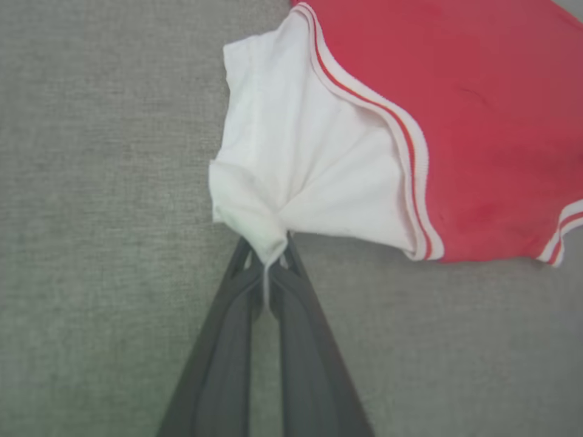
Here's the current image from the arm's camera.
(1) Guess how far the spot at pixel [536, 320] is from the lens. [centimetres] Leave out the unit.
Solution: 15.1
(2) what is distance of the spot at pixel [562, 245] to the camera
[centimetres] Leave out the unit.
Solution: 17.1
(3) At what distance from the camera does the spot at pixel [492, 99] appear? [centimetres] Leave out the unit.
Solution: 19.7
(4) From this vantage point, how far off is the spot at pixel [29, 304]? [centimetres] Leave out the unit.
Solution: 10.0
